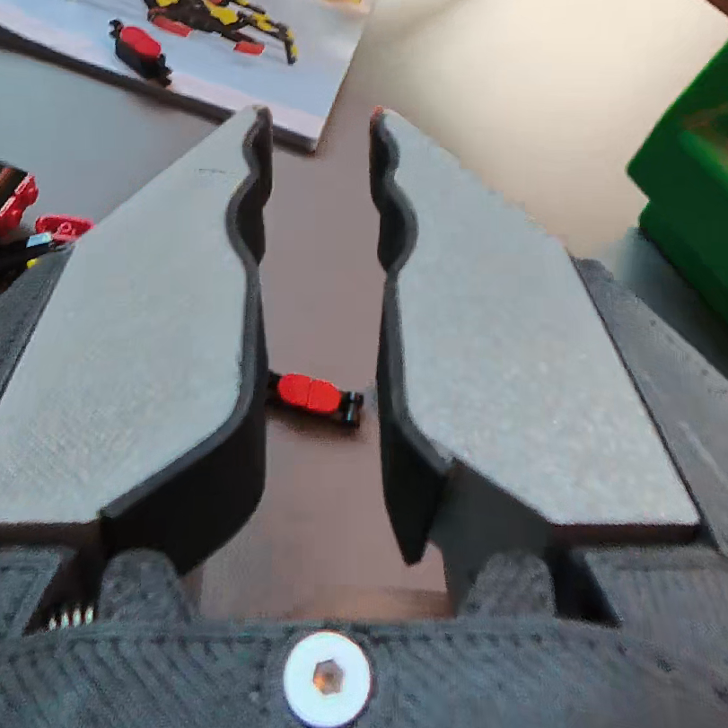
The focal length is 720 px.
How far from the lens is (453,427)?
77 mm

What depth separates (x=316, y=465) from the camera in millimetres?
187

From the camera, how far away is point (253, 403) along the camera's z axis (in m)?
0.079

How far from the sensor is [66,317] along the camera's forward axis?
3.32 inches

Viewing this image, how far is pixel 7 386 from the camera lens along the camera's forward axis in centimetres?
7.7

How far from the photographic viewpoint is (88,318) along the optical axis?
0.084 meters

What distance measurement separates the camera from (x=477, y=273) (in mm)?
93

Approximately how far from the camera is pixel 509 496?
0.235 ft

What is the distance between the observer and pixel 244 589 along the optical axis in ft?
0.564
